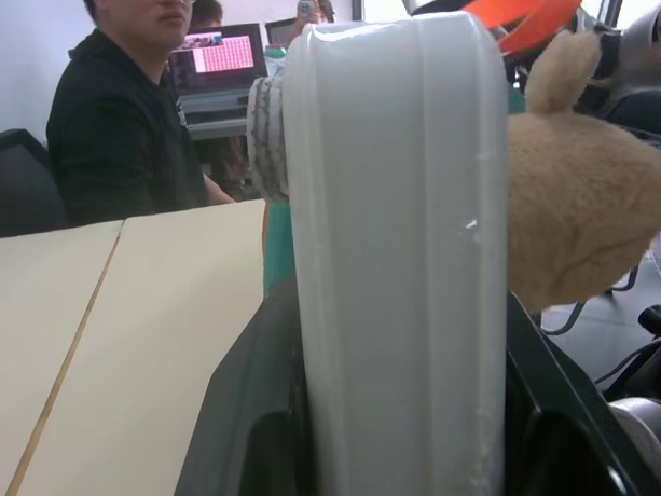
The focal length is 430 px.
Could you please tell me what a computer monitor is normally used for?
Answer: It is normally used for displaying text, images and video from a computer.
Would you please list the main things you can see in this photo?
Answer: I can see a white plastic container with a ridged cap, a fuzzy tan plush item, a pale tabletop, a person in dark clothing, a lit screen and some dark chairs.
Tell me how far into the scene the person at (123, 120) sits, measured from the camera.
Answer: 0.788 m
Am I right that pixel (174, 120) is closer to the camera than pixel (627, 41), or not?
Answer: no
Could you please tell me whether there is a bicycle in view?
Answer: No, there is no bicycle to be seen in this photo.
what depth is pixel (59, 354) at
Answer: 0.401 m
